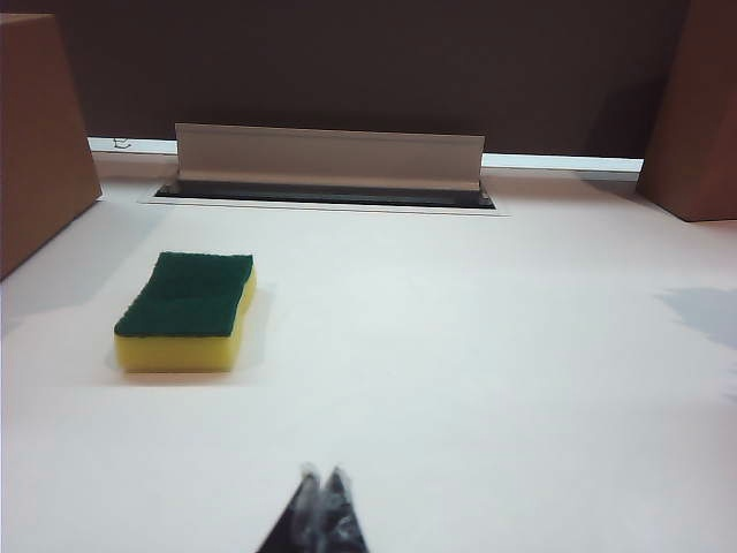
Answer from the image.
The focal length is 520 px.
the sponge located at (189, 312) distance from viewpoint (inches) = 13.3
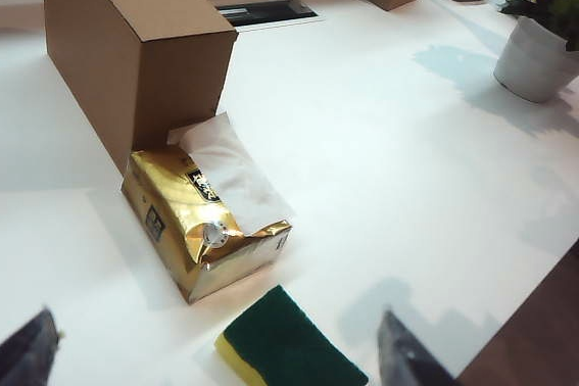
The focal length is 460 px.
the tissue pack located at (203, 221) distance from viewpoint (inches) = 15.1
